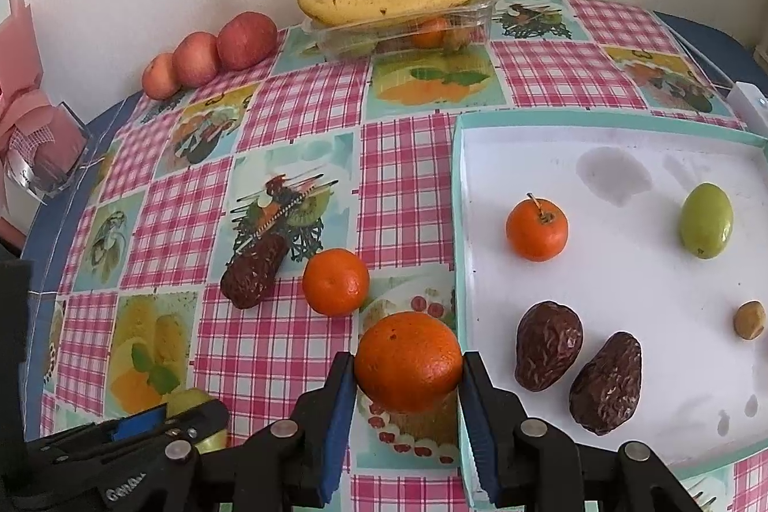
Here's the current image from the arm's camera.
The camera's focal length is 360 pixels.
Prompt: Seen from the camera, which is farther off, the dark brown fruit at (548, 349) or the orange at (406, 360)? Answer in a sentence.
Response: In terms of distance to the camera, between the dark brown fruit at (548, 349) and the orange at (406, 360) the larger belongs to the dark brown fruit.

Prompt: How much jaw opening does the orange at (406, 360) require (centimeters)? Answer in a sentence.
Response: The estimated width of the orange at (406, 360) is 3.3 cm.

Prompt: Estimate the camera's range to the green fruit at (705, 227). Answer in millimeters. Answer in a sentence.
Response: In camera coordinates, the green fruit at (705, 227) has a depth of 152 mm.

